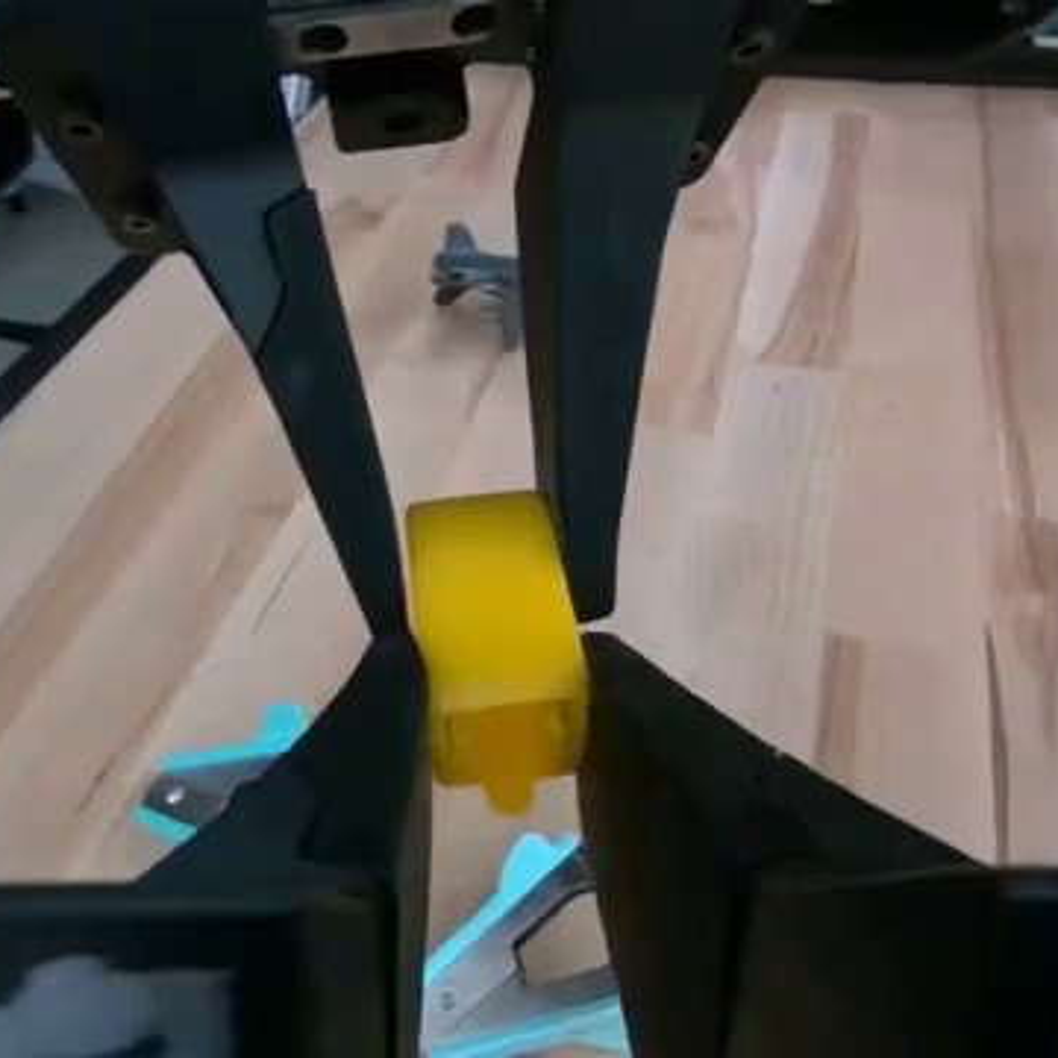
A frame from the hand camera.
Q1. Measured side to side, is the small yellow block larger than 0.04 meters?
(a) Yes
(b) No
A1. (b)

Q2. Estimate the actual length of the small yellow block.
(a) 0.035 meters
(b) 0.064 meters
(c) 0.019 meters
(d) 0.011 meters
A2. (a)

Q3. What's the range from the camera to the small yellow block?
(a) 0.055 meters
(b) 0.194 meters
(c) 0.029 meters
(d) 0.103 meters
A3. (d)

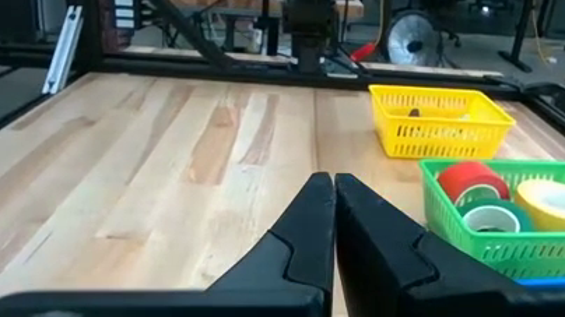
Q4. Measured side to side, is the red roll @ (467, 179) larger than 0.05 meters?
(a) Yes
(b) No
A4. (b)

Q5. Estimate the actual length of the red roll @ (467, 179).
(a) 0.105 meters
(b) 0.050 meters
(c) 0.219 meters
(d) 0.458 meters
A5. (b)

Q6. What's the range from the camera to the green roll @ (487, 221)?
(a) 1.575 meters
(b) 0.598 meters
(c) 0.369 meters
(d) 0.971 meters
A6. (c)

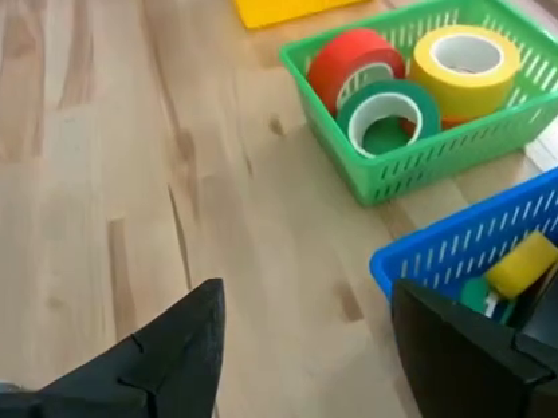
Q7. What's the range from the camera to the red roll @ (357, 51)?
(a) 0.508 meters
(b) 0.258 meters
A7. (b)

